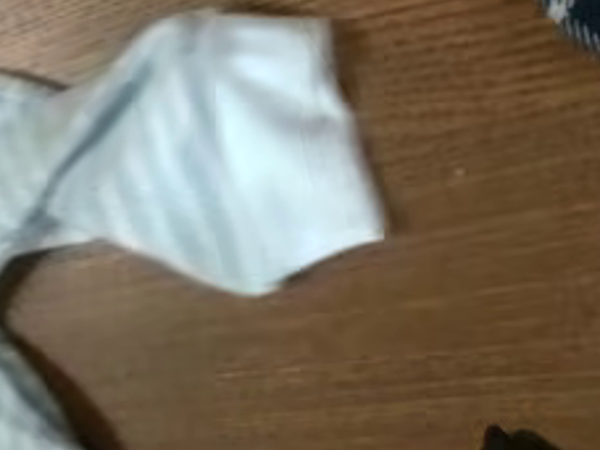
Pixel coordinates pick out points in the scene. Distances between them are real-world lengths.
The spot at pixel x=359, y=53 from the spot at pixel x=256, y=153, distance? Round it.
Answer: 4 cm
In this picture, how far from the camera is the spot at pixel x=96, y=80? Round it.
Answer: 25 cm
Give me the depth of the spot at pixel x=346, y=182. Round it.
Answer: 23 cm
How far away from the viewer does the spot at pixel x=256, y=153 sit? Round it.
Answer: 24 cm
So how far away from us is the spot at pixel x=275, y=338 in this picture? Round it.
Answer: 25 cm
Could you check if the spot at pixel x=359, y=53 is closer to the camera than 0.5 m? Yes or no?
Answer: yes
